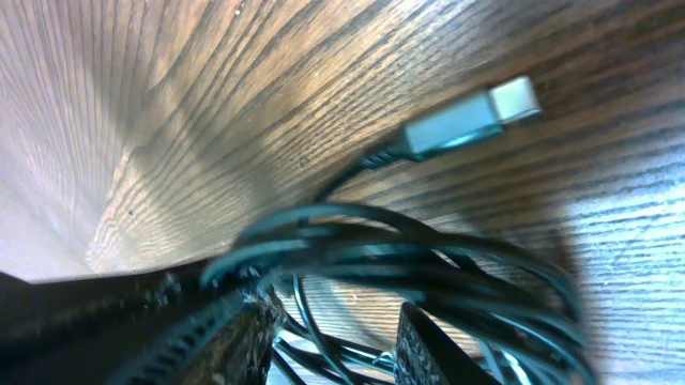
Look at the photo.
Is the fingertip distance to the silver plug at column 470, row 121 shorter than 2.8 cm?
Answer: no
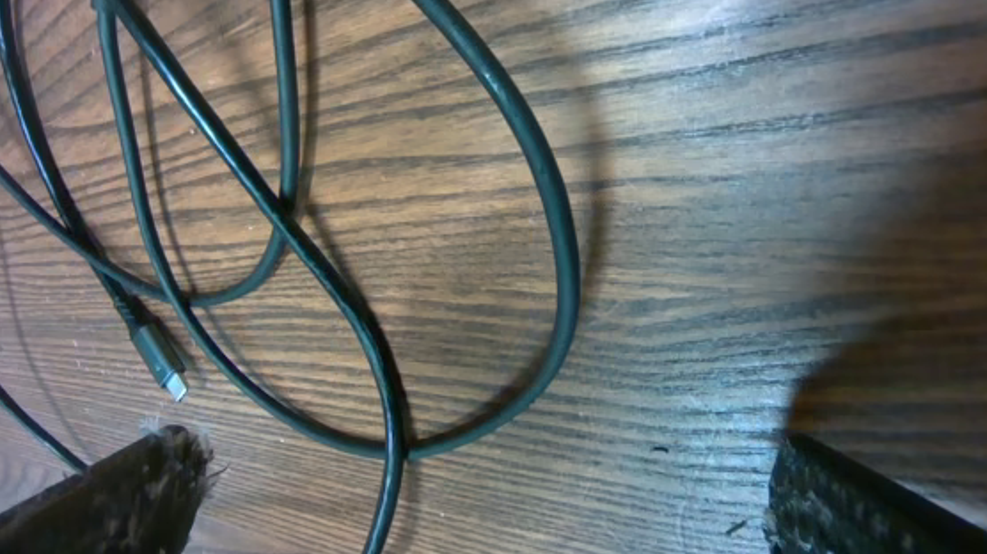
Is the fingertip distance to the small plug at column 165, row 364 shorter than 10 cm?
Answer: no
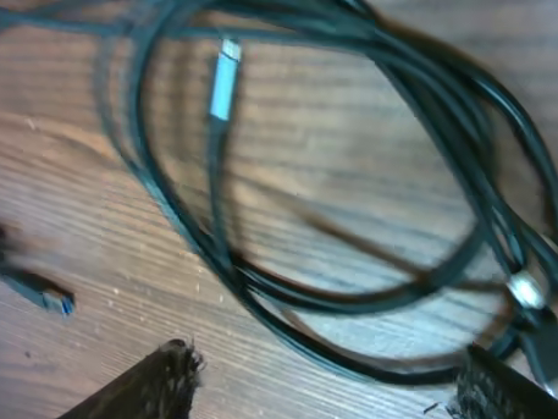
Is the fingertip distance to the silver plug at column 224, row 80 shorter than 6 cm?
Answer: no
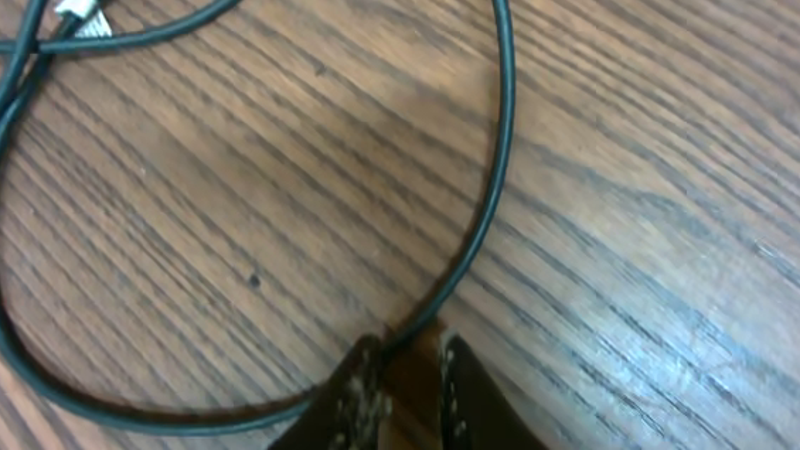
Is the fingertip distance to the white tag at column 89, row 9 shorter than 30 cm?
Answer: yes
